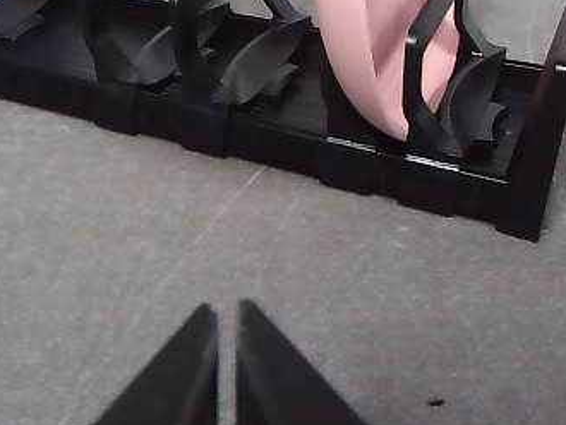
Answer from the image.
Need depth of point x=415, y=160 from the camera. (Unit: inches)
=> Approximately 13.0 in.
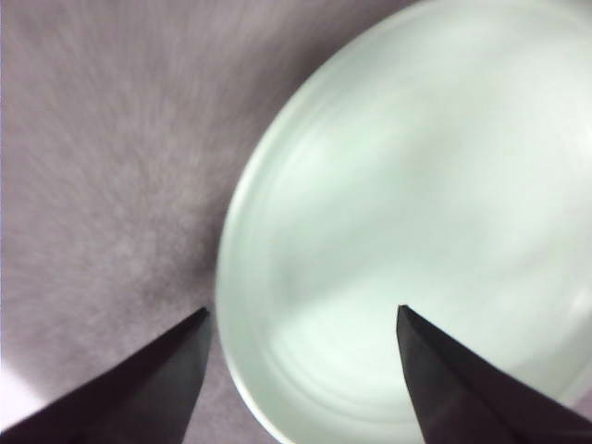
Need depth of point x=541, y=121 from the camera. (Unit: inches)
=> Approximately 7.1 in.
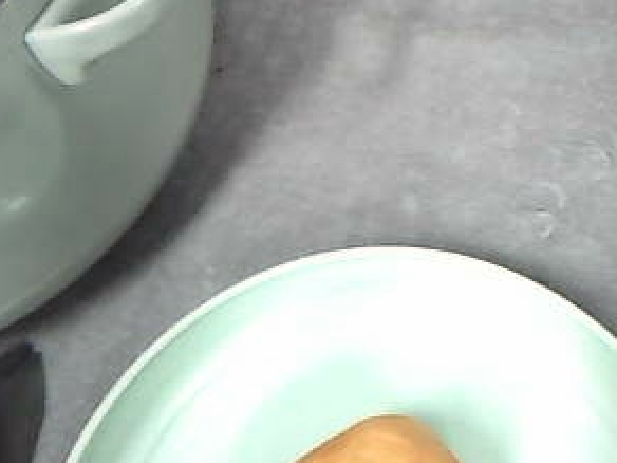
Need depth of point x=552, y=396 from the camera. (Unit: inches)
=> Approximately 11.9 in.
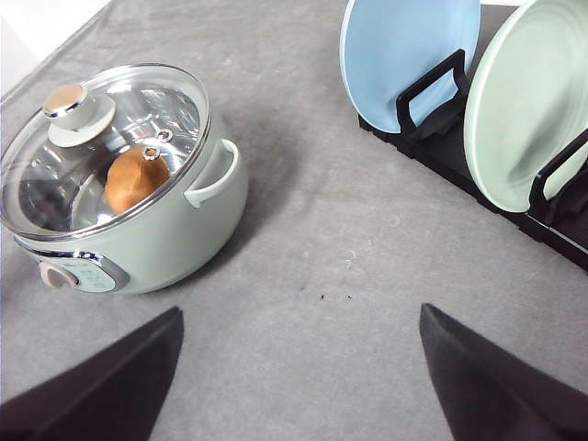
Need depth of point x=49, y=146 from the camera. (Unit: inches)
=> Approximately 19.4 in.
